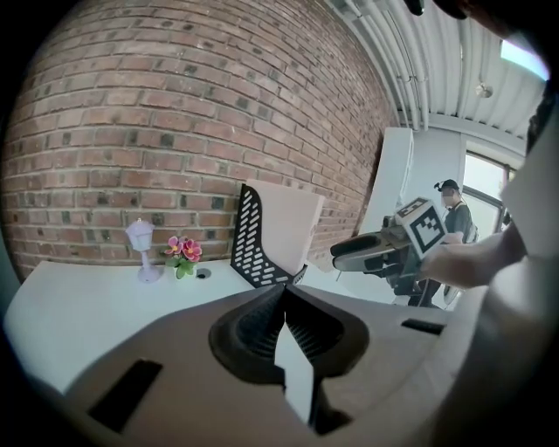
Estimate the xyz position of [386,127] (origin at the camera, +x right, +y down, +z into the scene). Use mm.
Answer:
(1189, -1081, 1054)

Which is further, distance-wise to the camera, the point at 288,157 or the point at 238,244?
the point at 288,157

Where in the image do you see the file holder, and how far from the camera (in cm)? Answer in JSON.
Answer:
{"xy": [248, 241], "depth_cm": 40.7}

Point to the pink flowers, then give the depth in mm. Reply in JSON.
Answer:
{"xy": [178, 249], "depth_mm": 285}

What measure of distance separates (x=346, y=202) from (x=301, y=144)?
0.62m

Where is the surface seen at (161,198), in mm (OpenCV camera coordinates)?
(-357, -71, 310)

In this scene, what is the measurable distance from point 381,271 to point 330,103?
79.9cm

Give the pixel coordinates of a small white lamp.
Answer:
(141, 239)

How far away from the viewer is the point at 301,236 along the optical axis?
313mm

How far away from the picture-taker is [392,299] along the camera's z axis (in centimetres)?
88.2

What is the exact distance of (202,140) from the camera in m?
0.32

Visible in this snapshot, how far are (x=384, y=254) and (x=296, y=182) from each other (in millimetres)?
497

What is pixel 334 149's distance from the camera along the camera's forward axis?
0.67 metres

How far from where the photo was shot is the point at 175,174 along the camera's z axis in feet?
1.03

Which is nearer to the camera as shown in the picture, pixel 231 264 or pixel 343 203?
pixel 231 264

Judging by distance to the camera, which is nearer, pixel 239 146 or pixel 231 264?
pixel 239 146

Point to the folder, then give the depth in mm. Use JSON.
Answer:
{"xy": [284, 226], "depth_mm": 336}

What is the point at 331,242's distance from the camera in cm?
103.0

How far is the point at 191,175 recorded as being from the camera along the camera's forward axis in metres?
0.34

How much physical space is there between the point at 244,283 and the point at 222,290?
0.08 meters

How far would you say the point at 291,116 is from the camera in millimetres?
453
